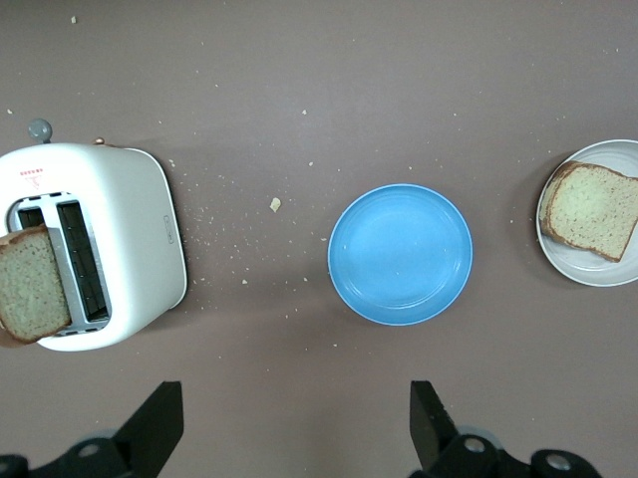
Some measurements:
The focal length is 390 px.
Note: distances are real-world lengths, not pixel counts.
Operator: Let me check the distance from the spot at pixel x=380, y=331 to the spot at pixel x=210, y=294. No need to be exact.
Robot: roughly 256 millimetres
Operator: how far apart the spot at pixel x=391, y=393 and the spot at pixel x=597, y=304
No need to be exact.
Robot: roughly 330 millimetres
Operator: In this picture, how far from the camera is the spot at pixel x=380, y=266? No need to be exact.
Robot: roughly 550 millimetres
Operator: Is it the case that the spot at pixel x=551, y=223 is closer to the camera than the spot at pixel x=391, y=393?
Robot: yes
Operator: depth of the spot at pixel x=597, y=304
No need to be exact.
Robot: roughly 560 millimetres
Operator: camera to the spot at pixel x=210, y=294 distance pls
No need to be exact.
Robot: roughly 568 millimetres
